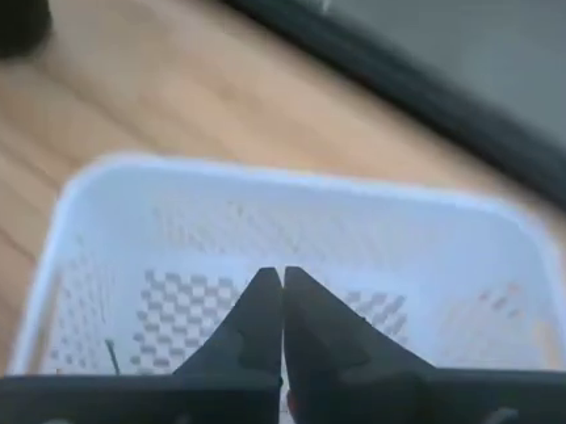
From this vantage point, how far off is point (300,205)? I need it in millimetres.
184 mm

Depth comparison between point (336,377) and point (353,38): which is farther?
Point (353,38)

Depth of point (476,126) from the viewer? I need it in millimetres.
301 mm

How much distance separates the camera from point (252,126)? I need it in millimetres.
283 mm

